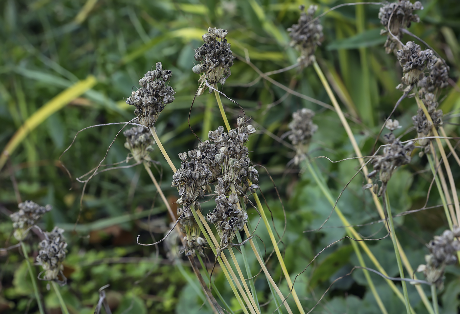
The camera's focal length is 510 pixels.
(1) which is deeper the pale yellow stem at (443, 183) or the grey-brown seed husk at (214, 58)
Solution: The pale yellow stem
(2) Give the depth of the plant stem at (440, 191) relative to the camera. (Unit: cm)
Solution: 33.4 centimetres
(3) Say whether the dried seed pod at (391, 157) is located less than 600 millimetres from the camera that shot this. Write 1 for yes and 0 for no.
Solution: 1
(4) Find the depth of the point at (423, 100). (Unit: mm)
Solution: 336 millimetres
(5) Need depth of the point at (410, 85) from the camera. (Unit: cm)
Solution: 32.4 centimetres
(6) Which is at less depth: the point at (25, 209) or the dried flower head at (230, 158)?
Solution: The dried flower head at (230, 158)
